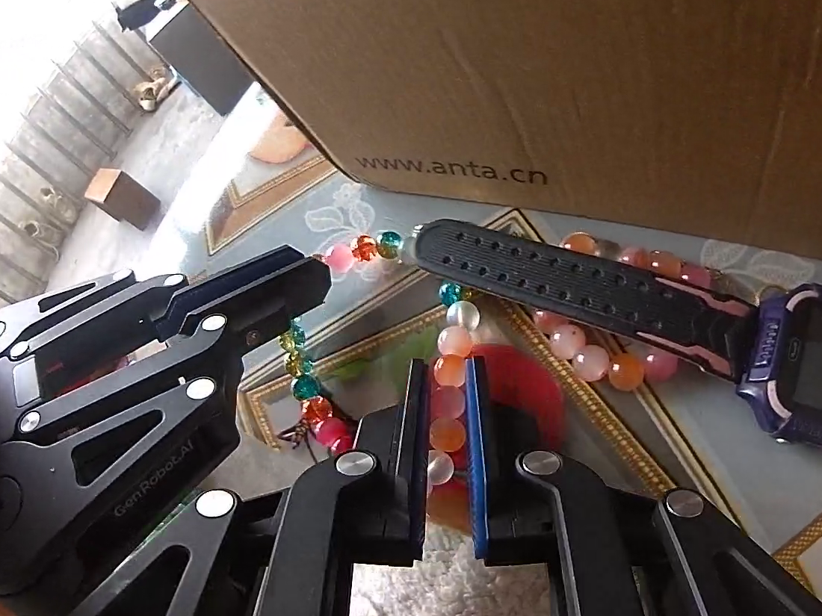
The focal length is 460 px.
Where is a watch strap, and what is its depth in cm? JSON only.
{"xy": [705, 326], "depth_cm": 11.3}
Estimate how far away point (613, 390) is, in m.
0.13
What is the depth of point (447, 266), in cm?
15.7
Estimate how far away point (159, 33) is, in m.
1.07
